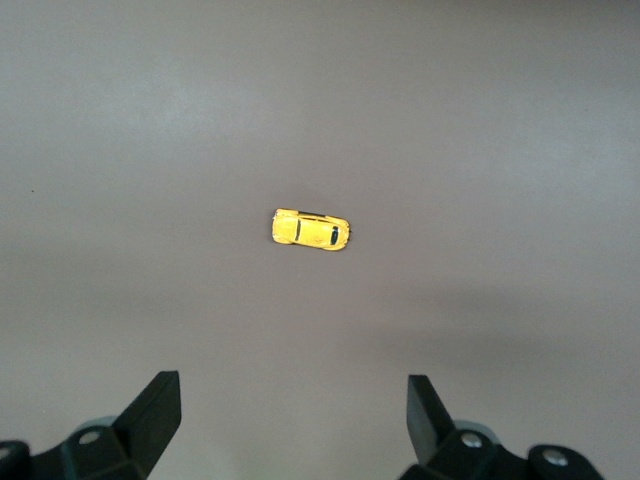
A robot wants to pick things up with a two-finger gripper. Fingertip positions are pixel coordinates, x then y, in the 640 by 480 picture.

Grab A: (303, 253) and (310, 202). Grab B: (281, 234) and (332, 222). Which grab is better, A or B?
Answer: A

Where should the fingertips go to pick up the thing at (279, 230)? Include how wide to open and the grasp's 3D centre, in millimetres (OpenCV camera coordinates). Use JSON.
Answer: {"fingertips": [[308, 251], [314, 207]], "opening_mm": 63, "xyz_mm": [-15, -17, 542]}

